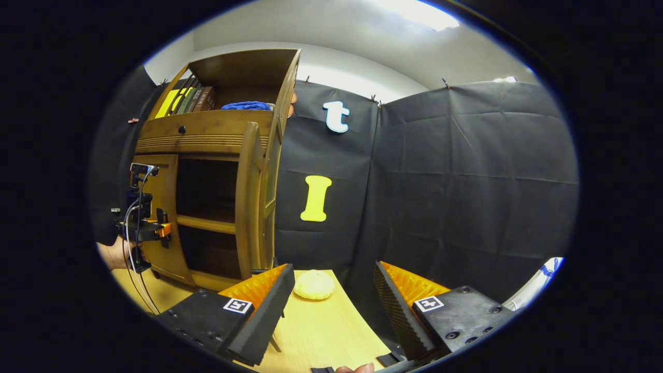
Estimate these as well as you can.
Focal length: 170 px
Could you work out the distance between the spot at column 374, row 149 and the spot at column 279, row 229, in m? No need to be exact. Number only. 0.88
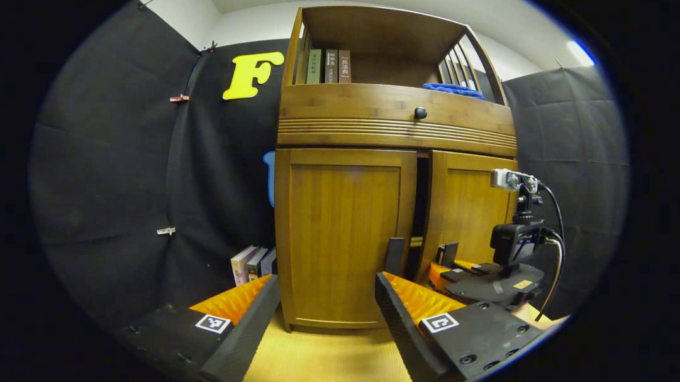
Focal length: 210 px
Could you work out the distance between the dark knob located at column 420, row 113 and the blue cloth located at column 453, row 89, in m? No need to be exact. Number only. 0.23
